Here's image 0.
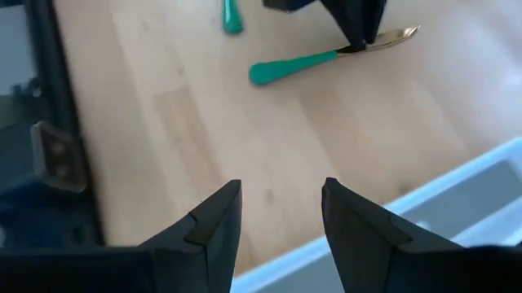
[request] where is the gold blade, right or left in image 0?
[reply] right
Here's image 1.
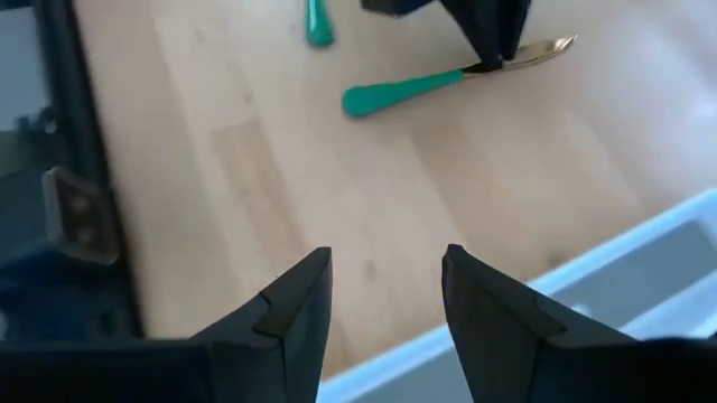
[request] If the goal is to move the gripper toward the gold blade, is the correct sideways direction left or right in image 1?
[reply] right
